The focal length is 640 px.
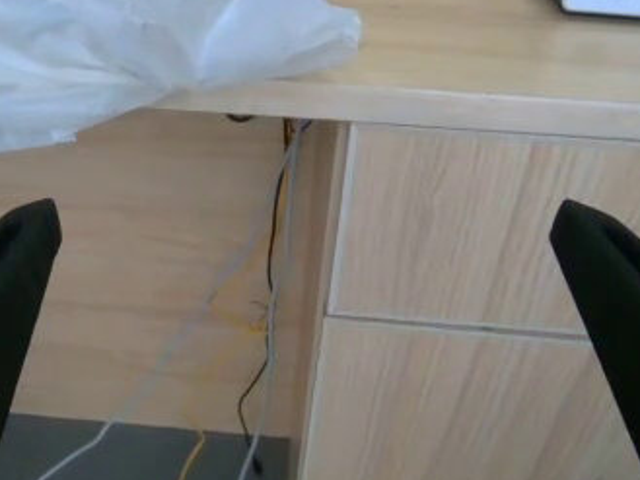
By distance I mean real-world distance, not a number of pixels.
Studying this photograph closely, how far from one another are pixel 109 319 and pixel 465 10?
81.1cm

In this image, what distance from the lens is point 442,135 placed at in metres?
0.323

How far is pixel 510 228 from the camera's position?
1.180ft

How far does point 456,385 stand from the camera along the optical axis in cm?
43.8

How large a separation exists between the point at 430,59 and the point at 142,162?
23.39 inches

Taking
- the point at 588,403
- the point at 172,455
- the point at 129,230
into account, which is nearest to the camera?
the point at 588,403

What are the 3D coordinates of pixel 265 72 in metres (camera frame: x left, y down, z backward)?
(0.021, -0.063, -0.238)

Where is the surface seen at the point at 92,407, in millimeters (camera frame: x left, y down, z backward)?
(435, 320, -1165)

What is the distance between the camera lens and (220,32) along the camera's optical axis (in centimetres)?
22.0

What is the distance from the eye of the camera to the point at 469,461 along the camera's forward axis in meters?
0.480

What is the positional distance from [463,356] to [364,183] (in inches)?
6.00

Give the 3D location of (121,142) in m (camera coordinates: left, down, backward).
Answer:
(0.270, -0.131, -0.835)

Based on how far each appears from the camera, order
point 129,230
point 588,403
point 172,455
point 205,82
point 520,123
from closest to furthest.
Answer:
point 205,82, point 520,123, point 588,403, point 129,230, point 172,455

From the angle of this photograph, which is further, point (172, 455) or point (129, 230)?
point (172, 455)

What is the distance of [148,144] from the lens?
83.5 centimetres

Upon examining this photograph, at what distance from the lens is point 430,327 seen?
1.341ft

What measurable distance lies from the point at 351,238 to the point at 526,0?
207mm

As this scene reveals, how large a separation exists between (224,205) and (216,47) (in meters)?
0.671

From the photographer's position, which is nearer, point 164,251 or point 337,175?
point 337,175

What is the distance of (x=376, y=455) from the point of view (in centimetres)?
47.9

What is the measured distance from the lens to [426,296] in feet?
1.301

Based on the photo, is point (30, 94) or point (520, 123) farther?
point (520, 123)

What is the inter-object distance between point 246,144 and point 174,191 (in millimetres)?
131
